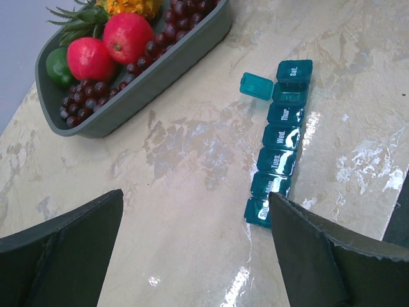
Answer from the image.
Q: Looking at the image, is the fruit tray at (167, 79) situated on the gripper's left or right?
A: Left.
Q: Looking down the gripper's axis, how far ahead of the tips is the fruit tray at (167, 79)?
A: Around 25.4 cm.
